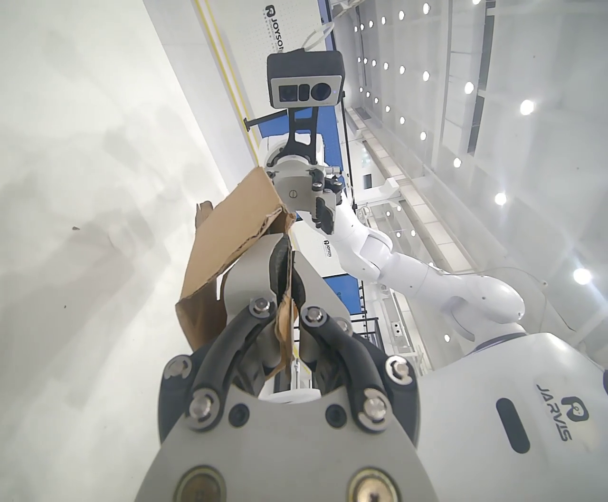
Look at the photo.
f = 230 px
Need depth of the carton at 228,237 from the camera.
130 millimetres

is pixel 311,78 further away than 340 millimetres from cam
(yes/no)
No

Work out how far the carton at 228,237 is from pixel 474,27.
6139 millimetres

